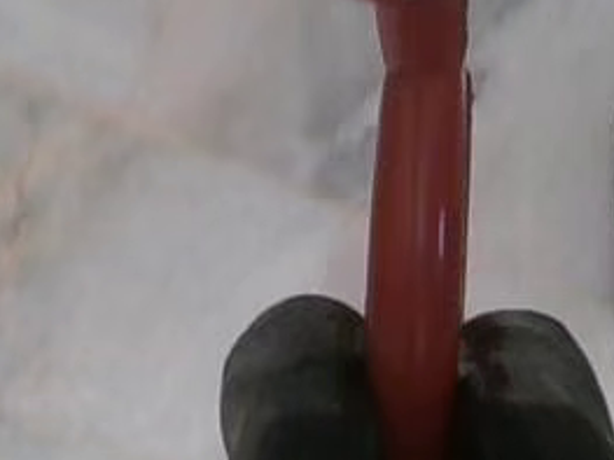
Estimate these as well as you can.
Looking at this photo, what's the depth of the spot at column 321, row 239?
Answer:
Looks like 60.6 cm.
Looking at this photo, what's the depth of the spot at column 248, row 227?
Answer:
Looks like 61.5 cm.
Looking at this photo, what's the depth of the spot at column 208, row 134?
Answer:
Looks like 61.5 cm.
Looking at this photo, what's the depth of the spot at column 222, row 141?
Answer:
Looks like 61.3 cm.
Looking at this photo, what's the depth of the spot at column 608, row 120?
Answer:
Looks like 58.8 cm.
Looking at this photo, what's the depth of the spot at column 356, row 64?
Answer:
Looks like 58.6 cm.
